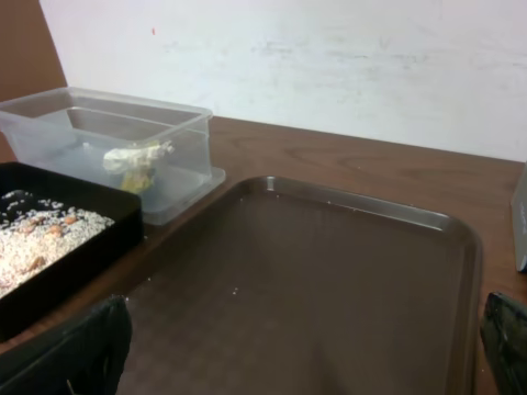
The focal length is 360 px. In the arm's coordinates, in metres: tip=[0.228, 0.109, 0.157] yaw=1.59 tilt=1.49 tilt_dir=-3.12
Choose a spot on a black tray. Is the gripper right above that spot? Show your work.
Black tray: at (0, 319)
Spot straight below the gripper: below the image
Gap right in the image ≈ -0.241 m
Gap up in the image ≈ 0.127 m
Image right, in the arm's axes = (cos(yaw), sin(yaw)) = (cos(1.59), sin(1.59)) = (-0.019, 1.000)
Image up, in the arm's axes = (-sin(yaw), cos(yaw)) = (-1.000, -0.019)
Move = gap right × image right + gap up × image up = -0.241 × (-0.019, 1.000) + 0.127 × (-1.000, -0.019) = (-0.122, -0.243) m
Target = tip + move = (0.228, 0.109) + (-0.122, -0.243) = (0.106, -0.134) m
Distance to move = √((-0.122)² + (-0.243)²) = 0.272 m
Lined up (within 0.02 m)? 0.272 ≥ 0.02, so no
